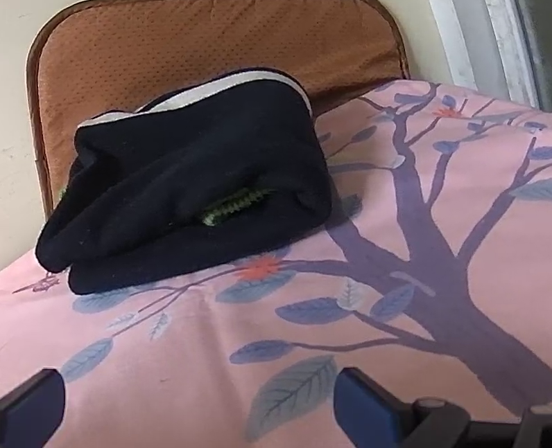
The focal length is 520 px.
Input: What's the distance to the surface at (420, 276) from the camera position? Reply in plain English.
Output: Relative to the camera, the surface at (420, 276) sits at a depth of 22.1 centimeters.
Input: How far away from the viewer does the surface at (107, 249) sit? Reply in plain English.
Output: The camera sees the surface at (107, 249) at a depth of 29.7 centimeters.
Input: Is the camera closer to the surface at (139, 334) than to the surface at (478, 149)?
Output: Yes.
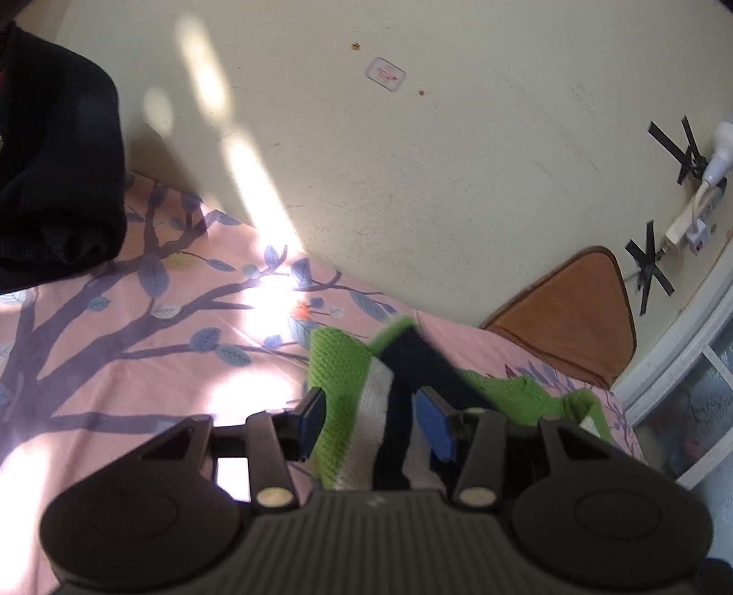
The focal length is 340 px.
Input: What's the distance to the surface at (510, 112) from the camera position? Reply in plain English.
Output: Relative to the camera, the surface at (510, 112) sits at a depth of 29.9 centimeters.
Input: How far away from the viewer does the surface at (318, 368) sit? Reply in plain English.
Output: The camera sees the surface at (318, 368) at a depth of 21.0 centimeters.
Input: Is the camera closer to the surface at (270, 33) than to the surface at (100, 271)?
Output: No.
